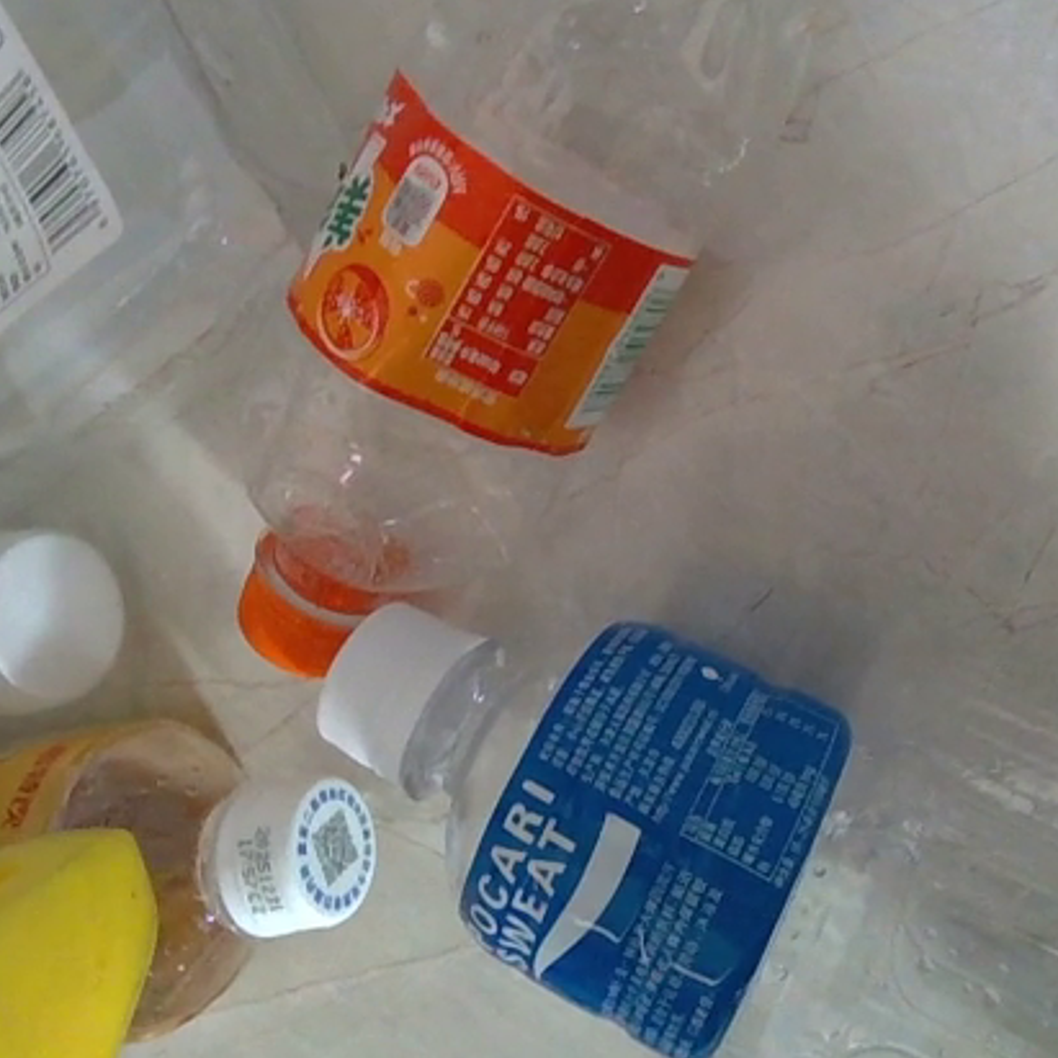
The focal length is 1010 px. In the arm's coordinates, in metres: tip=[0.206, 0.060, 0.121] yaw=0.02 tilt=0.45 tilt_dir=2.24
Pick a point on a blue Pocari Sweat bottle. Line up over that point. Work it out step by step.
Blue Pocari Sweat bottle: pixel (637, 786)
Where the gripper would land: (806, 613)
Offset right in the picture ≈ -0.018 m
Offset up in the picture ≈ -0.016 m
Picture right, in the arm's axes = (cos(yaw), sin(yaw)) = (cos(0.02), sin(0.02)) = (1.000, 0.020)
Picture up, in the arm's axes = (-sin(yaw), cos(yaw)) = (-0.020, 1.000)
Move = offset right · picture right + offset up · picture up = -0.018 · (1.000, 0.020) + (-0.016) · (-0.020, 1.000) = (-0.018, -0.016) m
Goal = tip + move = (0.206, 0.060) + (-0.018, -0.016) = (0.188, 0.044) m
Length of the move = √((-0.018)² + (-0.016)²) = 0.024 m
Lined up already (within 0.02 m)? 0.024 ≥ 0.02, so no
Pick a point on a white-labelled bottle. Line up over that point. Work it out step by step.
White-labelled bottle: pixel (3, 621)
Where the gripper would land: (806, 613)
Offset right in the picture ≈ -0.161 m
Offset up in the picture ≈ -0.002 m
Picture right, in the arm's axes = (cos(yaw), sin(yaw)) = (cos(0.02), sin(0.02)) = (1.000, 0.020)
Picture up, in the arm's axes = (-sin(yaw), cos(yaw)) = (-0.020, 1.000)
Move = offset right · picture right + offset up · picture up = -0.161 · (1.000, 0.020) + (-0.002) · (-0.020, 1.000) = (-0.161, -0.005) m
Goal = tip + move = (0.206, 0.060) + (-0.161, -0.005) = (0.045, 0.055) m
Length of the move = √((-0.161)² + (-0.005)²) = 0.161 m
Lined up already (within 0.02 m)? 0.161 ≥ 0.02, so no
